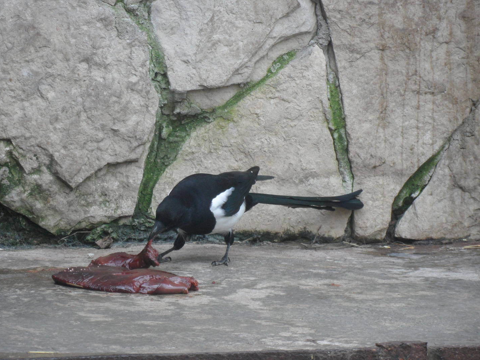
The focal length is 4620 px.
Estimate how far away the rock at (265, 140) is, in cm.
830.3
